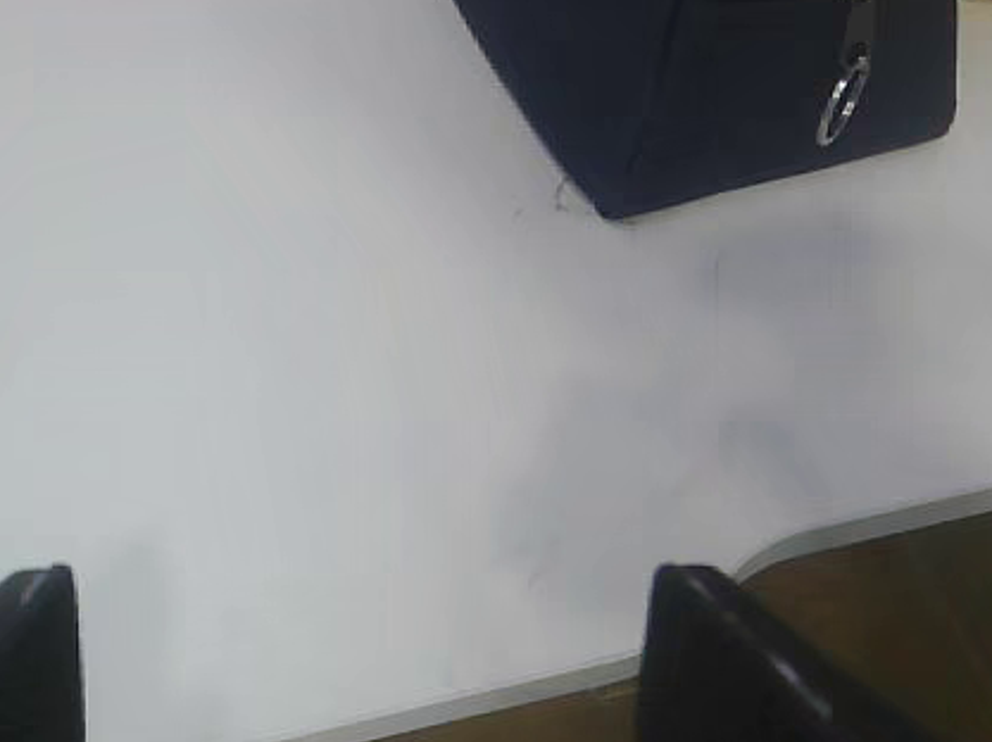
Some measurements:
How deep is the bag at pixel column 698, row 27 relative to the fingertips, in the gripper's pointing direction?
About 0.264 m
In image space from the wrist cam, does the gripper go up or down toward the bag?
Up
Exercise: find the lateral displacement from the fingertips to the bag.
Right: 0.104 m
